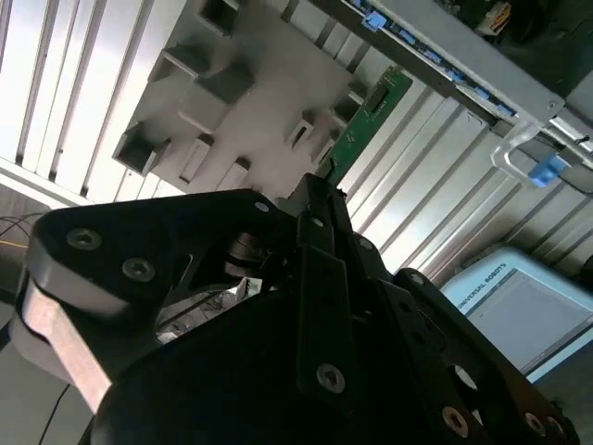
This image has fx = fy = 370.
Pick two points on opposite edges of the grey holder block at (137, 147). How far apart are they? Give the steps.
True size ≈ 4.1 cm
Endpoints: (121, 138), (158, 160)
Apparent size = √((158 − 121)² + (160 − 138)²) = 43 px
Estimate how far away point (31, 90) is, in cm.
39.1
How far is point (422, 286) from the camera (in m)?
0.121
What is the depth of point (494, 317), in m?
0.476
